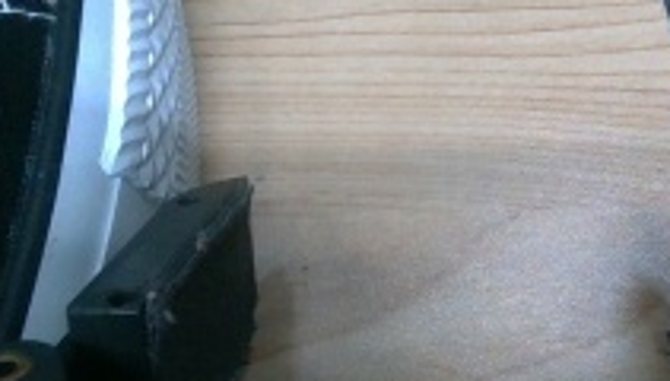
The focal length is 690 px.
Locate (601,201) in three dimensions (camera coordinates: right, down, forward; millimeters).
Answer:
(45, 2, 114)

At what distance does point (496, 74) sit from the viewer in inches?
5.06

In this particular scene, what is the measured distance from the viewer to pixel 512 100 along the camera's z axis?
125 mm

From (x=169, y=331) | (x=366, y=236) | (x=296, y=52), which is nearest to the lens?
(x=169, y=331)

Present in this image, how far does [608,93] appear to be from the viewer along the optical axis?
4.90 inches

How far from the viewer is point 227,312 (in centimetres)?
8.0

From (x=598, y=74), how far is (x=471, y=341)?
2.29 inches

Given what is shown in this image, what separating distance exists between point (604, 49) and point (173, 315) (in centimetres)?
10.1

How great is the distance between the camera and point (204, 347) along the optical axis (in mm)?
74

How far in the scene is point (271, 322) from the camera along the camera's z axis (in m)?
0.11

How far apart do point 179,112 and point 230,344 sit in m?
0.04

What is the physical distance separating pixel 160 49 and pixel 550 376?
0.251 feet

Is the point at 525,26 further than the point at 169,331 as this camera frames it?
Yes

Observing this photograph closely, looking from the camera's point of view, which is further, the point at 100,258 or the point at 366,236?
the point at 366,236

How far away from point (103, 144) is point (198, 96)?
39 mm

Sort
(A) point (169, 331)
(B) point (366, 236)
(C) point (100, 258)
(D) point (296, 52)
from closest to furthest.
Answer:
1. (A) point (169, 331)
2. (C) point (100, 258)
3. (B) point (366, 236)
4. (D) point (296, 52)

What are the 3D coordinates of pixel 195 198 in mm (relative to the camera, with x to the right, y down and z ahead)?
(-17, 1, 89)

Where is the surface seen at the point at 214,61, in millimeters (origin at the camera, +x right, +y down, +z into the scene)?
(-23, -25, 135)

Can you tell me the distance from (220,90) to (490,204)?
0.06m

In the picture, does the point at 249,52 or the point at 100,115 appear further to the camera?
the point at 249,52

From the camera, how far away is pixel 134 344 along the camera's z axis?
0.06 metres

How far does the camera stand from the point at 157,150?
102 mm

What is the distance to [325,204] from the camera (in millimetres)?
118
